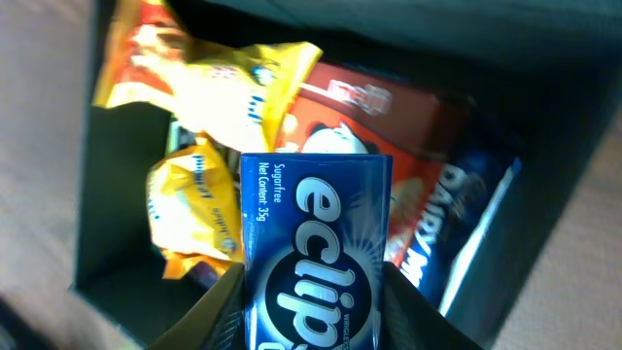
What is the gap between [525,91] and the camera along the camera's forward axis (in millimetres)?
136

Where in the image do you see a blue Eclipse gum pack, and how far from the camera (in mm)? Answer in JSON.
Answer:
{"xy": [317, 252], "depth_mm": 76}

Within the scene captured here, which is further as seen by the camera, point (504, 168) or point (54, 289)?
point (54, 289)

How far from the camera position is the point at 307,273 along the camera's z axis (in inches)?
3.01

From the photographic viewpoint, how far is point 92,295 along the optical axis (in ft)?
0.59

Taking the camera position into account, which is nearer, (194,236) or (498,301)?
(498,301)

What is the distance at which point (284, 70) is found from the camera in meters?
0.13

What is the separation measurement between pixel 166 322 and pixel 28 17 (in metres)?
0.33

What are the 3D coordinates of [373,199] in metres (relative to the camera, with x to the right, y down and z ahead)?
(0.016, 0.006, 0.077)

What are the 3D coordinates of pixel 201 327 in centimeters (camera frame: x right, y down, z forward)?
(-2.1, 3.0, 6.1)

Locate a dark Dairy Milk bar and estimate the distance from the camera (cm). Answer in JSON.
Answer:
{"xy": [457, 225], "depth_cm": 13.4}

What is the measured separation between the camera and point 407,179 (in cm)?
12.1

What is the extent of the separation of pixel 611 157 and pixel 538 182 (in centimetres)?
5.1

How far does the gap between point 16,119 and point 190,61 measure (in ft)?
1.11

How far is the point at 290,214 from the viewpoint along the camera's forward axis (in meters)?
0.08

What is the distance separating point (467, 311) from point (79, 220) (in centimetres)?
19.8

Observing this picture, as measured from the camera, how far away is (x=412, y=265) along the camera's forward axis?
13.9cm

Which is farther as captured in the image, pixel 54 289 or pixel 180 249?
pixel 54 289

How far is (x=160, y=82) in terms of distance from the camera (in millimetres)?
147
